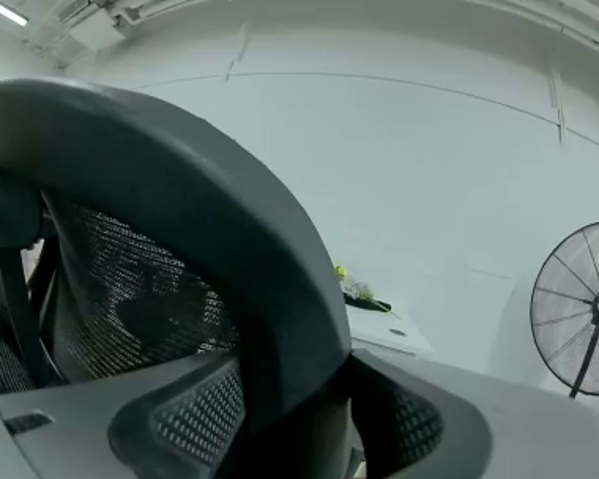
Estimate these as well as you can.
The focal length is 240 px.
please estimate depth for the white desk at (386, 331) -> 0.89m
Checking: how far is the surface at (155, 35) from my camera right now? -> 2.18m
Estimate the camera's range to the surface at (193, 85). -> 1.86m
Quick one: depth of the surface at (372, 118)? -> 1.43m
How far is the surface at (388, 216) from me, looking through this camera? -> 1.36m
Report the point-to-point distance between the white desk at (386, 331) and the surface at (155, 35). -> 3.90m
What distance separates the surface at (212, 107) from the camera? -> 1.77m
